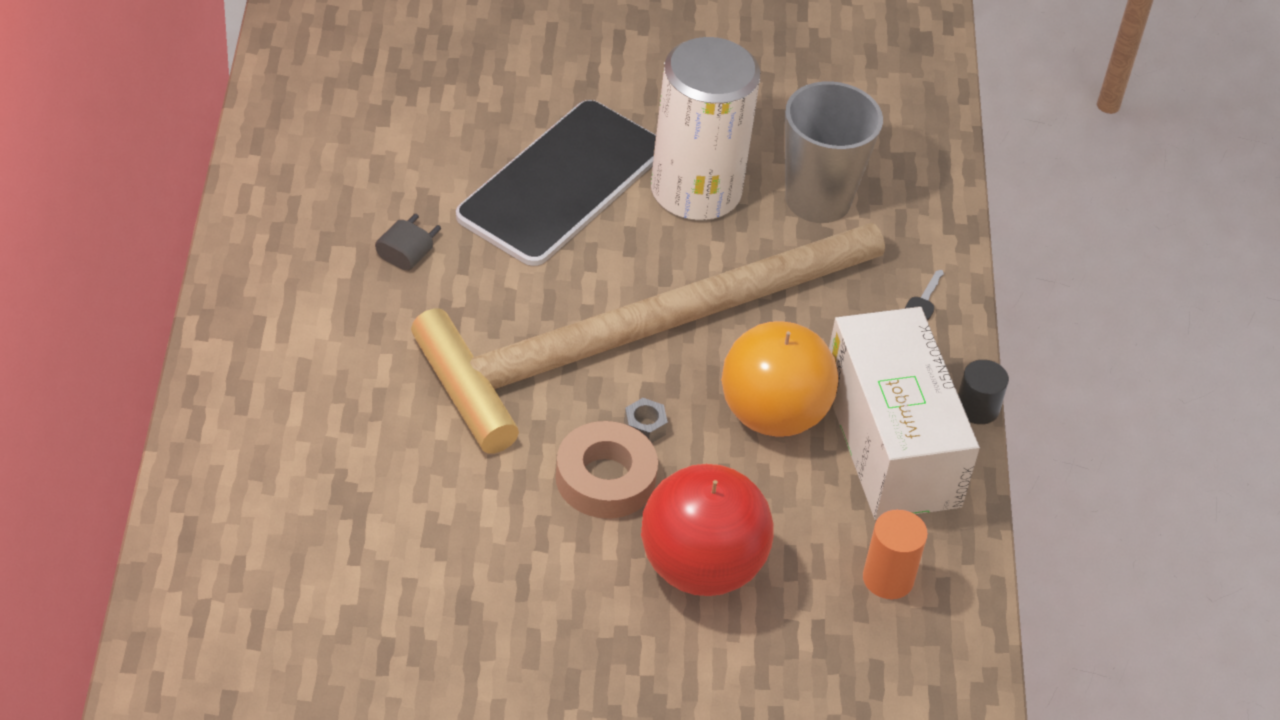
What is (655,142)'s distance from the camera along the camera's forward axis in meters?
1.749

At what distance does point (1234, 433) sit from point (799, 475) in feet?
3.484

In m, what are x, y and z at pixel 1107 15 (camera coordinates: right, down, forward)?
(0.570, -0.420, 2.922)

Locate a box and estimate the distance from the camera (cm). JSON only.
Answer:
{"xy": [901, 413], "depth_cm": 152.4}

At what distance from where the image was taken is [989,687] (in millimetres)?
1468

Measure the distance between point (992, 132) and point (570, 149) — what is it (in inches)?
44.62

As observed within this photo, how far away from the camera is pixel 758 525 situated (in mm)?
1457

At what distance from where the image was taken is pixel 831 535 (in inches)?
60.45

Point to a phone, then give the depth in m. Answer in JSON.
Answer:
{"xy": [559, 183], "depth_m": 1.714}

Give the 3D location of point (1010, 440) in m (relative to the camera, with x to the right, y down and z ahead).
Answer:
(0.381, 0.083, 2.465)

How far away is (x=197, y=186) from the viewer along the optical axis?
255.1 cm

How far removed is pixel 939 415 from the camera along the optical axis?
1.525 m

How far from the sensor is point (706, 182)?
167.8 centimetres

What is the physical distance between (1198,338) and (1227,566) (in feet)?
0.998

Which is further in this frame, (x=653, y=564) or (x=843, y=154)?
(x=843, y=154)

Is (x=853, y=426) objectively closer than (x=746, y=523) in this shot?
No

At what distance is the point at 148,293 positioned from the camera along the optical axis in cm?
230.8

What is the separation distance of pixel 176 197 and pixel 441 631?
107.2 centimetres

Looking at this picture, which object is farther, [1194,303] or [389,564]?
[1194,303]
